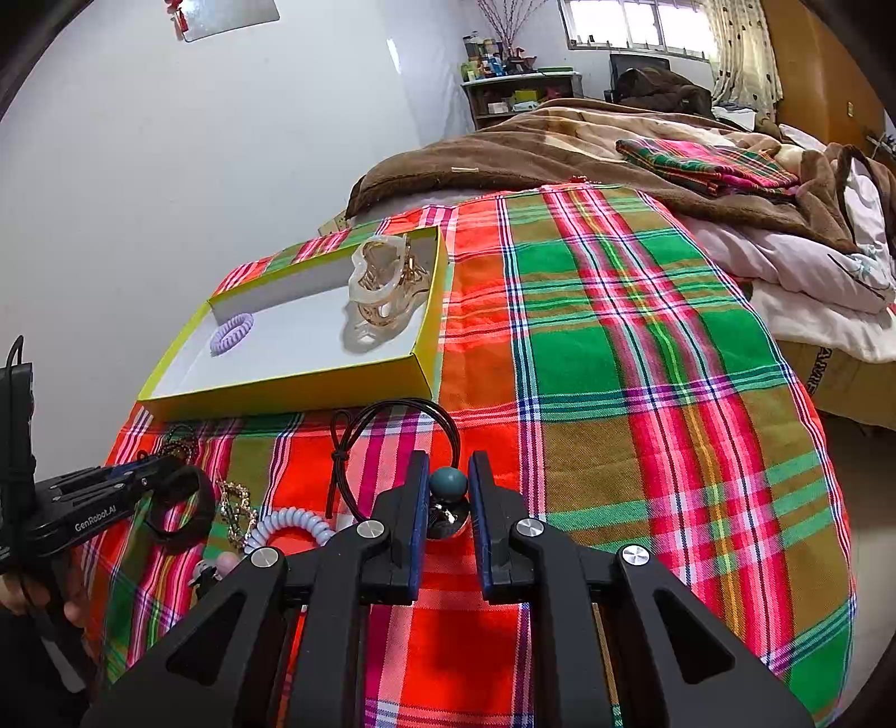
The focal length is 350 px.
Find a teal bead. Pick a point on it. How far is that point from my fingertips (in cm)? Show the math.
Where the fingertips would meet: at (449, 470), depth ≈ 12.9 cm
Teal bead: at (446, 484), depth ≈ 11.2 cm
Ahead = object depth - fingertip depth = 11.2 - 12.9 = -1.7 cm
Right of the fingertips ≈ -0.1 cm
Down from the fingertips ≈ 0.0 cm
Total distance = √(ahead² + right² + down²) = √((-1.7)² + (-0.1)² + 0.0²) = 1.7 cm
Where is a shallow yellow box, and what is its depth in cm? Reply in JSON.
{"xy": [303, 355], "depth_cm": 23.8}
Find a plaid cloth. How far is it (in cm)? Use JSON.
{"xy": [620, 385], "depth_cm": 15.5}
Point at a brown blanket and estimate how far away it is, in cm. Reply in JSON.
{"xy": [564, 140], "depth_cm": 56.0}
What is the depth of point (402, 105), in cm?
128.6
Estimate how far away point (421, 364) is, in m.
0.168
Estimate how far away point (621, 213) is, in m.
0.275
